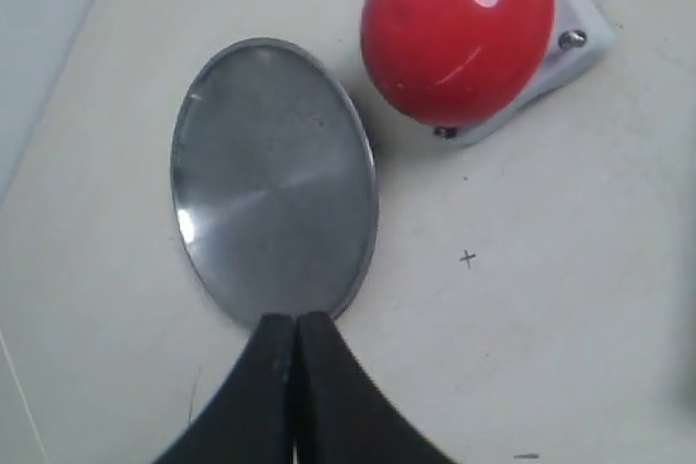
Pointing the fingers straight at the red button @ column 458, row 20 calls for a shift of 7 cm to the right and 5 cm up.
The Euclidean distance from the gripper fingertips to the steel plate @ column 271, row 178 is 32 cm.
The fingertips would come level with the red button @ column 458, row 20 after a forward move of 15 cm.
